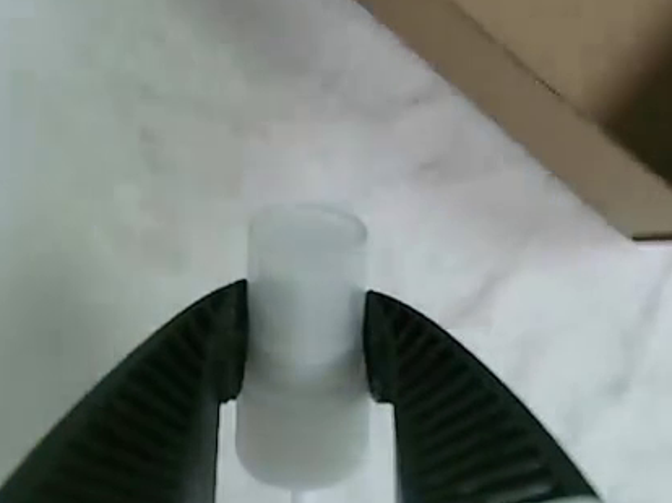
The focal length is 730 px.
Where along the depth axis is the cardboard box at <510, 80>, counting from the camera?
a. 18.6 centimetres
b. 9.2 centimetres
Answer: a
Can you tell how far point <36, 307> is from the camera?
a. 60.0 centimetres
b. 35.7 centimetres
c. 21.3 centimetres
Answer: c
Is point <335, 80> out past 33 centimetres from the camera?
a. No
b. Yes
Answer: a
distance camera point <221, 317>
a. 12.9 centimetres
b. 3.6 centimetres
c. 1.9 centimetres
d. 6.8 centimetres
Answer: a
